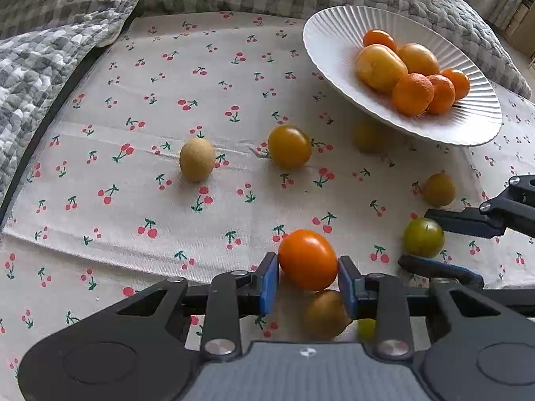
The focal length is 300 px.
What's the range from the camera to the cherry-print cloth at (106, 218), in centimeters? From where the picture was taken, the cherry-print cloth at (106, 218) is about 16.0 cm away.
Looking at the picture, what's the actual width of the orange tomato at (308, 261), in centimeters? The true width of the orange tomato at (308, 261) is 3.4 cm.
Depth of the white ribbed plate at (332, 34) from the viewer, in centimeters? The depth of the white ribbed plate at (332, 34) is 26.0 cm.
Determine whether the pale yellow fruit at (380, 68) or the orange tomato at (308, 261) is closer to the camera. Of the pale yellow fruit at (380, 68) and the orange tomato at (308, 261), the lower depth value goes to the orange tomato.
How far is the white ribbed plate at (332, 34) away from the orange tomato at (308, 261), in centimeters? distance from the white ribbed plate at (332, 34) to the orange tomato at (308, 261) is roughly 22.4 cm
